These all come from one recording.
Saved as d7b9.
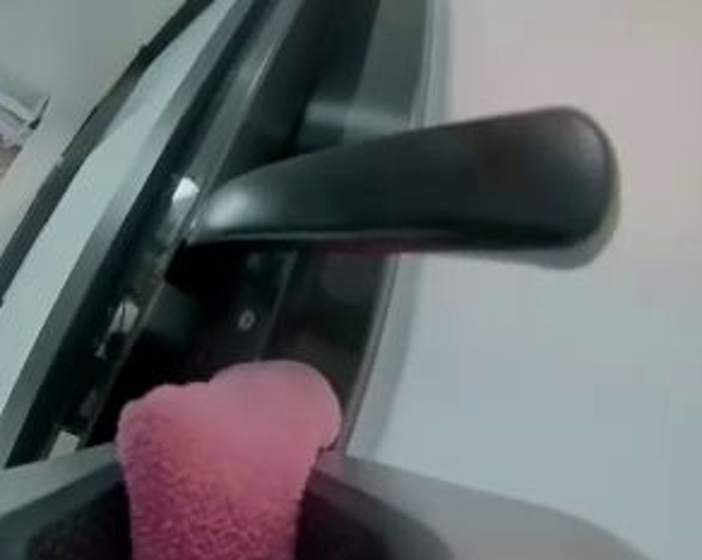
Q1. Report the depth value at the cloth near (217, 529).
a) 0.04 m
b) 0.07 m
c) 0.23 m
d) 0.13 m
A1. b)

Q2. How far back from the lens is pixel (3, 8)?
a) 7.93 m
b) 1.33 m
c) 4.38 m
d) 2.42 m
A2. b)

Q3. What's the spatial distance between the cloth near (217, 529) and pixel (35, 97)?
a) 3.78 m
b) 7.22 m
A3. a)

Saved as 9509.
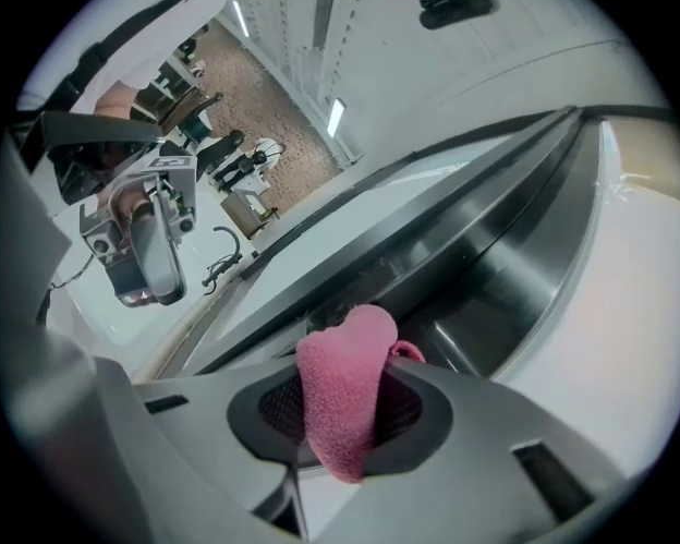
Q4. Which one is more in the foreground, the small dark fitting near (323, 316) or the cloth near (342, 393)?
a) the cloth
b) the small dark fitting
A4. a)

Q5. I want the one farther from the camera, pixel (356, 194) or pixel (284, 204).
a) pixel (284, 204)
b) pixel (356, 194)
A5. a)

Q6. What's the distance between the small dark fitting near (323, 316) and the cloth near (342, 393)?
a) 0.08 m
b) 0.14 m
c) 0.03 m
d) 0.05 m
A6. a)

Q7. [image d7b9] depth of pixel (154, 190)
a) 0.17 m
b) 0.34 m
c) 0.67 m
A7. a)

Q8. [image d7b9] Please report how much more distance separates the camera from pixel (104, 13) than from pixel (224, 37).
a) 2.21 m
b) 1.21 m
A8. b)

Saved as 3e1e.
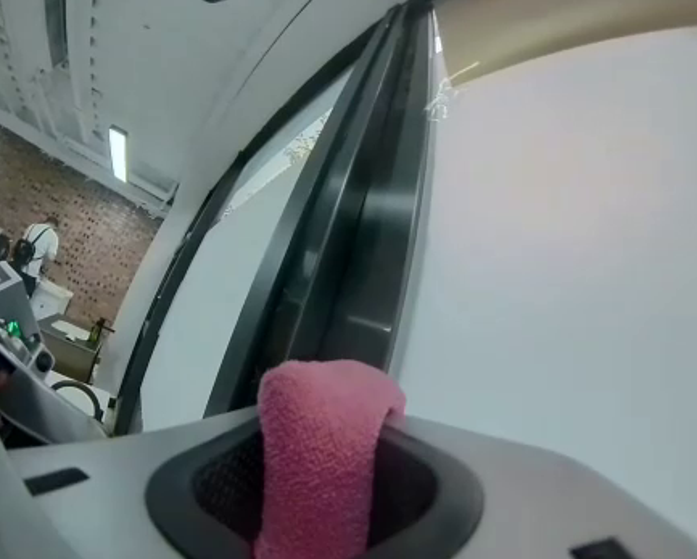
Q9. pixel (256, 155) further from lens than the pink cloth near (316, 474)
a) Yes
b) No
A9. a)

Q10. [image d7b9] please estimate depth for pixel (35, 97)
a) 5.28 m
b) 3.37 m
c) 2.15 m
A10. c)

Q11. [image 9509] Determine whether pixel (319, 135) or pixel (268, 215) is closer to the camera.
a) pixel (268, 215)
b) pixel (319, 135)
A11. a)

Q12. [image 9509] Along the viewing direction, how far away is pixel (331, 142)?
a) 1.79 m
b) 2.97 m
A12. b)

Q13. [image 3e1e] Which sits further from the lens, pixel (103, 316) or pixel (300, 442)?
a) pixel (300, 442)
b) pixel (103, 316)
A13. b)

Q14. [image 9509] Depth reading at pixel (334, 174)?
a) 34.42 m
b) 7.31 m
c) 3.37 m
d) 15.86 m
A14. c)

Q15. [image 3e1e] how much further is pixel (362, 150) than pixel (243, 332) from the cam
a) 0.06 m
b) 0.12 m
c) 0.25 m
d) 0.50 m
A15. a)

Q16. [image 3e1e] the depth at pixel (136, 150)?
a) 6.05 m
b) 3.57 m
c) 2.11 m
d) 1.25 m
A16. c)

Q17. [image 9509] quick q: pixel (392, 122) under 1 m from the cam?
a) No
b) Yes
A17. a)

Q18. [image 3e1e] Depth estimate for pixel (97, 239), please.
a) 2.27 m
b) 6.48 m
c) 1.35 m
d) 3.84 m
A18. a)

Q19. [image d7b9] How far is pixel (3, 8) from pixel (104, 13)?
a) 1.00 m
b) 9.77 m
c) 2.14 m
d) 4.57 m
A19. a)

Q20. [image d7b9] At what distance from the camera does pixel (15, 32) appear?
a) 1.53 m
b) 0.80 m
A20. a)

